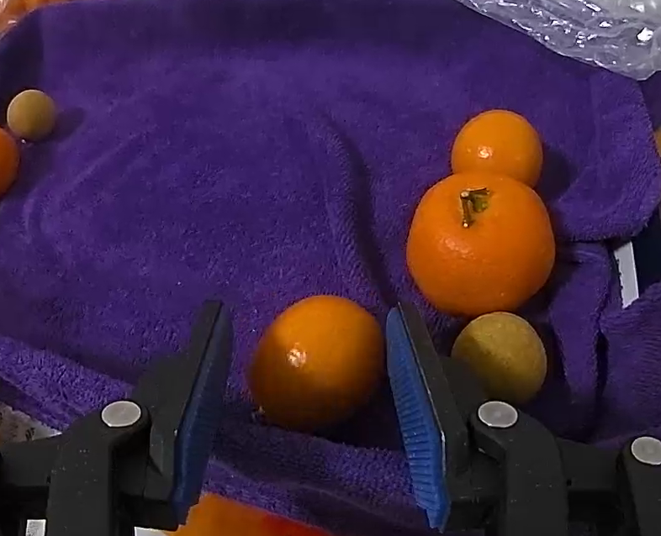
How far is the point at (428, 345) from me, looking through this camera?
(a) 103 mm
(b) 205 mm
a

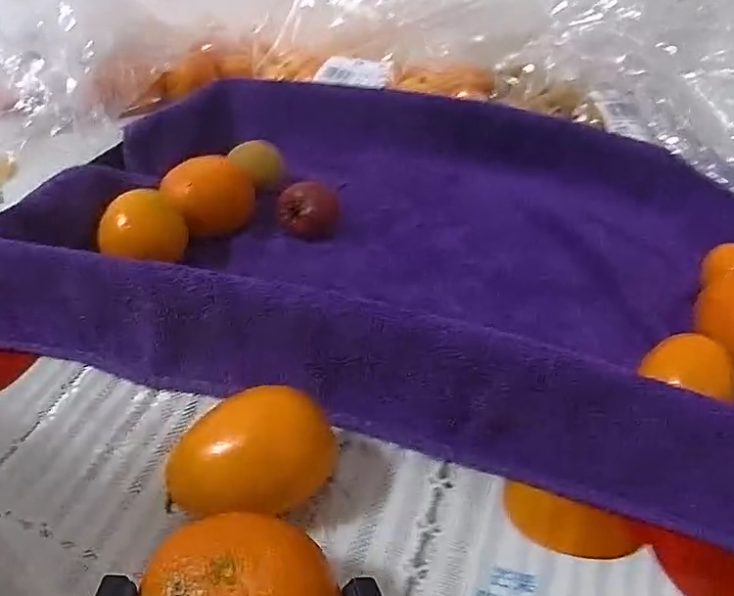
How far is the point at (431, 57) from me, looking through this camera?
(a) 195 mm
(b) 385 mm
b

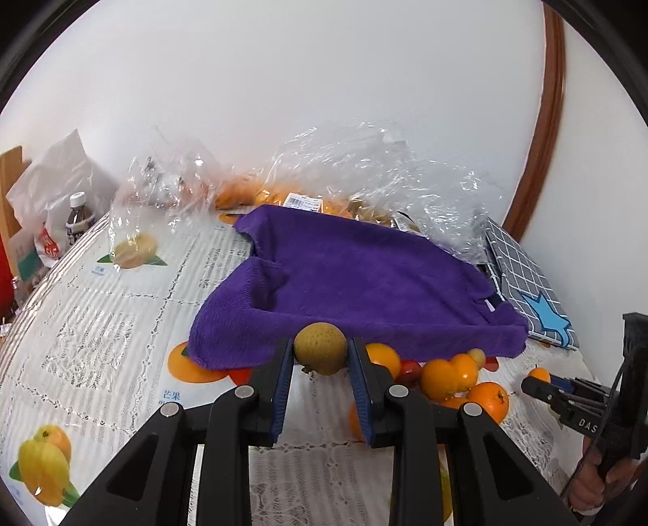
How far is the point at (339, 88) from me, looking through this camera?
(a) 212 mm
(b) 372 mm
b

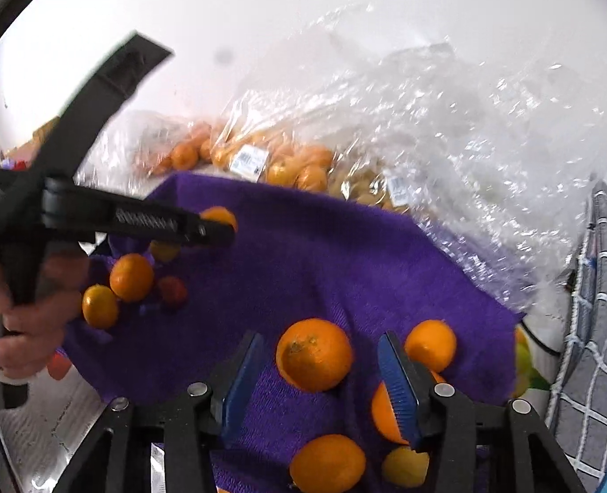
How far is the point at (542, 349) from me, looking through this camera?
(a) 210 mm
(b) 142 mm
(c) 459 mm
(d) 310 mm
b

